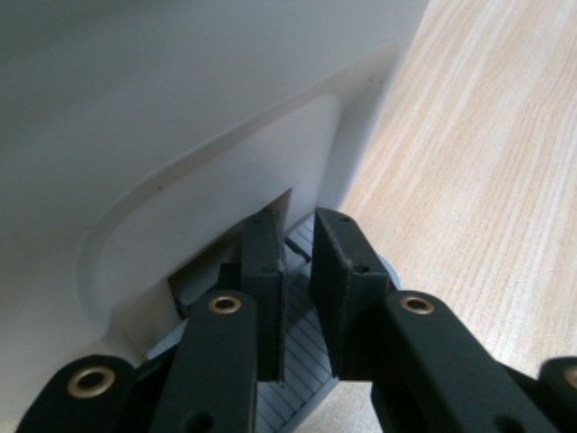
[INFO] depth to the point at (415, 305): 6.9 cm
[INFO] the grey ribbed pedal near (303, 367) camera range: 9.2 cm
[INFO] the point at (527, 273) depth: 13.6 cm
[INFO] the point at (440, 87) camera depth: 19.6 cm
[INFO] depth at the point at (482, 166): 16.5 cm
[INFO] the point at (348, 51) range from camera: 6.9 cm
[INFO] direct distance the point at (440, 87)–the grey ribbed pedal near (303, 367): 15.9 cm
